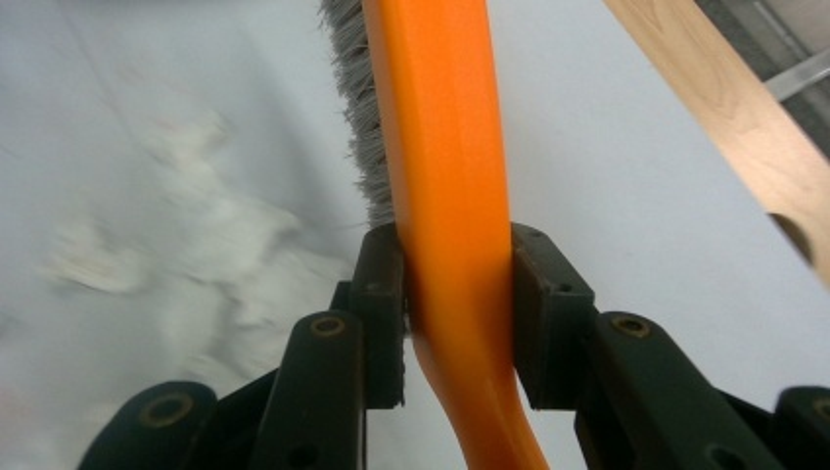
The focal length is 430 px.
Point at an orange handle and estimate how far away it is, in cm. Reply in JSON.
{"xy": [431, 49], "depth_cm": 7.9}
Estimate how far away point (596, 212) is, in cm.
24.4
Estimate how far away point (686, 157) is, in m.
0.266
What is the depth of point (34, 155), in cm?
20.4
